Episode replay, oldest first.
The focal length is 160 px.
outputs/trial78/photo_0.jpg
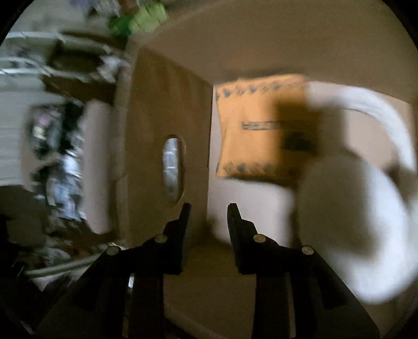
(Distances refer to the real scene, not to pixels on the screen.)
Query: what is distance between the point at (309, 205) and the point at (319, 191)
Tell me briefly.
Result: ~2.4 centimetres
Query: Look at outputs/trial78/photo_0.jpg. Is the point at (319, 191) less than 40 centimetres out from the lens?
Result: Yep
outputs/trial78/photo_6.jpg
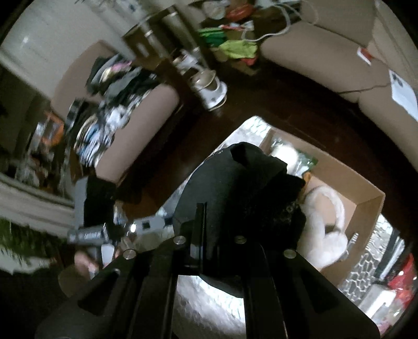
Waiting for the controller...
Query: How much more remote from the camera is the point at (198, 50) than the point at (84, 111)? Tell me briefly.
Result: 28.3 centimetres.
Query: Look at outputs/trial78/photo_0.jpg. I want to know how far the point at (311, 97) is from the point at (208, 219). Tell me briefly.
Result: ~25.9 centimetres
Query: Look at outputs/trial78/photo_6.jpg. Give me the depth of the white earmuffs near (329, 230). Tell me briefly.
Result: Approximately 35.5 centimetres.
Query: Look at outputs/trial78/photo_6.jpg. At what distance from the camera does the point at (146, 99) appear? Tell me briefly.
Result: About 85.4 centimetres.
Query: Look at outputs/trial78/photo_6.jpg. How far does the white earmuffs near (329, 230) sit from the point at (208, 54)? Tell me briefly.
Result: 143.3 centimetres
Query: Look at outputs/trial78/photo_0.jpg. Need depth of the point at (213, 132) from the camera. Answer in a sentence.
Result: The camera is 26.6 centimetres from the point at (213, 132).
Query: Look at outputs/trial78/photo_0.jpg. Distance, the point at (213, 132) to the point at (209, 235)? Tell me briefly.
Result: approx 18.4 centimetres
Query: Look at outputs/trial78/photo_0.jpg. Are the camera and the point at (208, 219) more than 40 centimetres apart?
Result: Nope
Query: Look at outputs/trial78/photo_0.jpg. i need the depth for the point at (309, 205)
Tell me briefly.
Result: Depth: 18.5 centimetres.
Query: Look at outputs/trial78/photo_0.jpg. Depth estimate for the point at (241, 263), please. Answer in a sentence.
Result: It's 6.6 centimetres away.
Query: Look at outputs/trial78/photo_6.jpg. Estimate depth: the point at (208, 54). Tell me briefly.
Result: Looks like 112.0 centimetres.
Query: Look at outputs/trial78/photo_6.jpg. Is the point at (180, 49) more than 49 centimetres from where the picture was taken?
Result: Yep
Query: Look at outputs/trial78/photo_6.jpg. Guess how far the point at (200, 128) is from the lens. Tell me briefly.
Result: Estimated at 115.4 centimetres.
